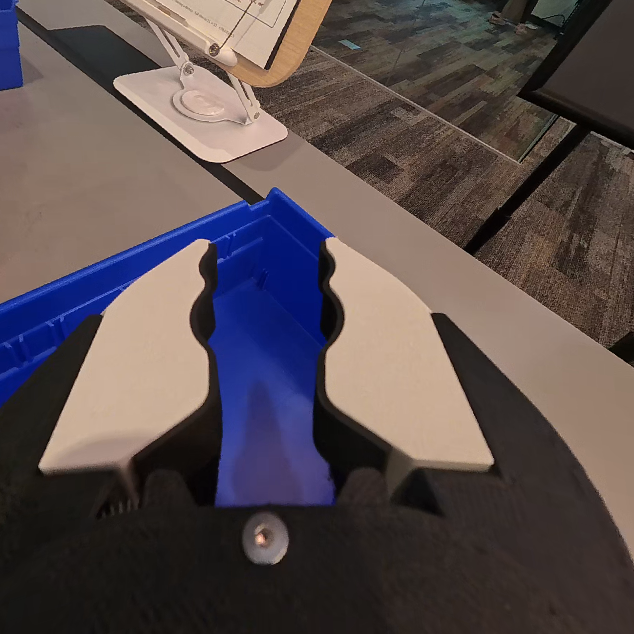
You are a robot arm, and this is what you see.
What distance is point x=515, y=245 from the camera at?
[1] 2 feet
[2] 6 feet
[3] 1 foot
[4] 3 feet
[2] 6 feet

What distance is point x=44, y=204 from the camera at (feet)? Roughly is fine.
1 foot.

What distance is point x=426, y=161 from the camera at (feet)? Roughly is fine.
7 feet.

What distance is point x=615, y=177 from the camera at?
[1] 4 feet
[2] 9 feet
[2] 9 feet

